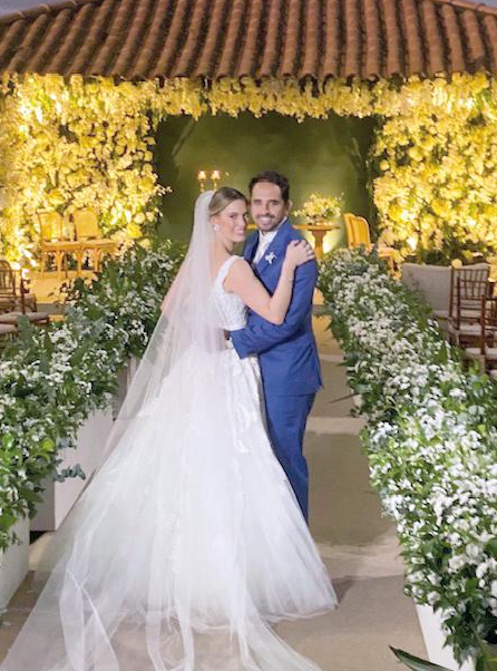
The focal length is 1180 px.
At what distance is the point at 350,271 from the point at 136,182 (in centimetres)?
730

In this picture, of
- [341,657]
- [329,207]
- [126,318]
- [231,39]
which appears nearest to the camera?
[341,657]

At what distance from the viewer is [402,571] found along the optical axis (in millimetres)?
4894

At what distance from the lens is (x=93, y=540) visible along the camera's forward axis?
4542mm

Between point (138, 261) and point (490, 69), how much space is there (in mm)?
4954

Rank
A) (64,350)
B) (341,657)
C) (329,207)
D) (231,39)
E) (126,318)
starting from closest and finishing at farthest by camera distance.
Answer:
(341,657), (64,350), (126,318), (231,39), (329,207)

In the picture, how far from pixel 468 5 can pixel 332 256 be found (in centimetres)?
437

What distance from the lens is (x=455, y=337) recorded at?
31.9 feet

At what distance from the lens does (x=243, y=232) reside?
4643 millimetres

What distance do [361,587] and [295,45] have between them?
9.33 meters

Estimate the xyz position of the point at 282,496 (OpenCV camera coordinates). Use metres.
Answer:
(0.13, 0.62, 4.52)

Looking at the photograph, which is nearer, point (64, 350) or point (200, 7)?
point (64, 350)

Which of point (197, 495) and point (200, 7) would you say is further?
point (200, 7)

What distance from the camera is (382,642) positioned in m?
4.11

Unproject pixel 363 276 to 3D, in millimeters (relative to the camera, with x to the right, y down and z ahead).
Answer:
(900, -456, 9178)

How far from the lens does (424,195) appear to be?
13963 mm

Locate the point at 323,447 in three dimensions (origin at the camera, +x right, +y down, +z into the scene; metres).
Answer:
(0.47, 0.69, 7.29)

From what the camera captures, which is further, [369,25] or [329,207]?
[329,207]

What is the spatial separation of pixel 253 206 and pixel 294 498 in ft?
3.83

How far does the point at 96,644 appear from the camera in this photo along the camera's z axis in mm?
3941

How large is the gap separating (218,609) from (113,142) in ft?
42.9

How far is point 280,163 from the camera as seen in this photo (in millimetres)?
18099

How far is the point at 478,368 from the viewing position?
178 inches
